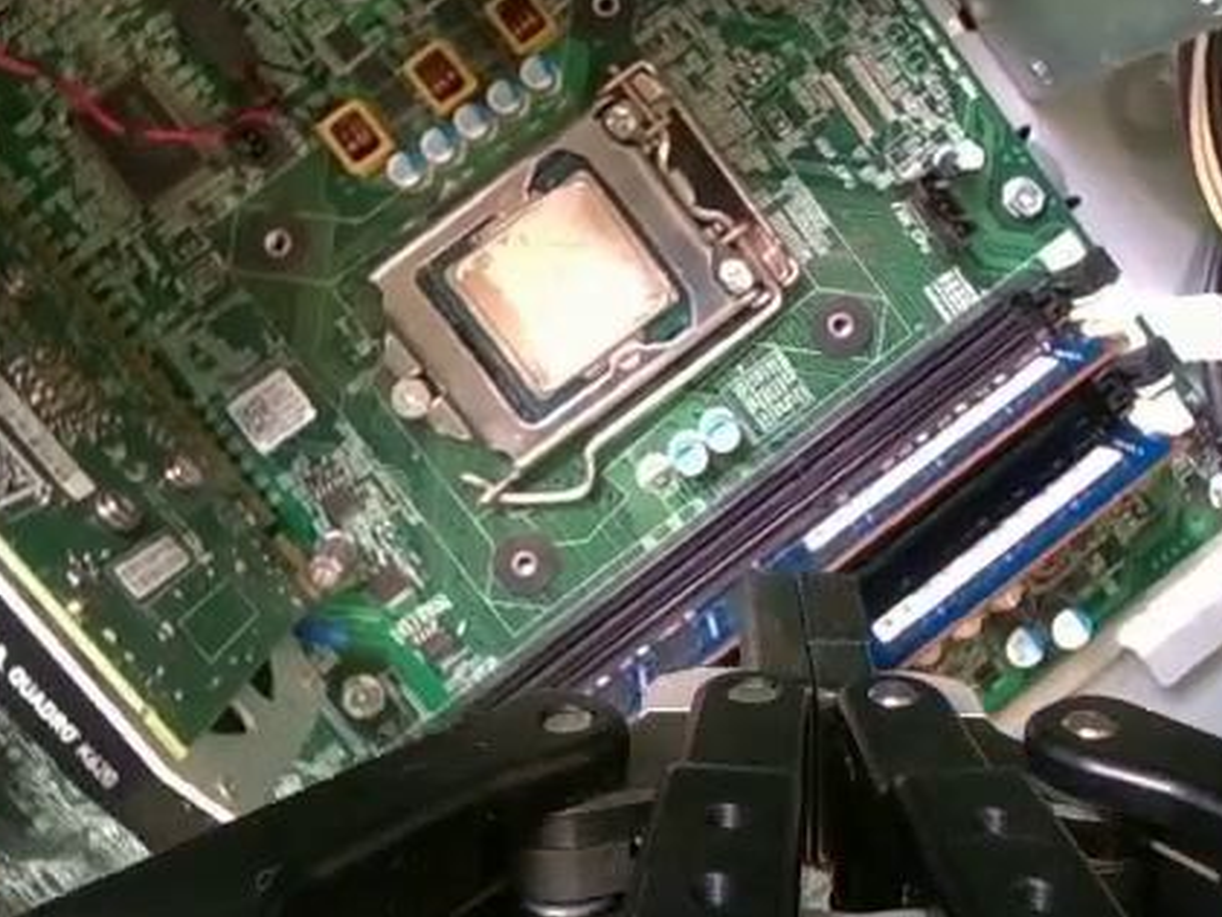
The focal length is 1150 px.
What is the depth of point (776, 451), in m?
0.220
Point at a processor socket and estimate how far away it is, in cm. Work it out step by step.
Position in the image: (605, 271)
Endpoints: (428, 422), (734, 178)
Apparent size = √((734 - 428)² + (422 - 178)²) = 391 px
True size ≈ 7.3 cm
Depth = focal length × true size / apparent size = 1150 × 7.3 / 391 = 21.5 cm
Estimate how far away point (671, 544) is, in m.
0.215
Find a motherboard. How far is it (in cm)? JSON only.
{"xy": [419, 213], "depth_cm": 21.2}
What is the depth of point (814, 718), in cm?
12.4
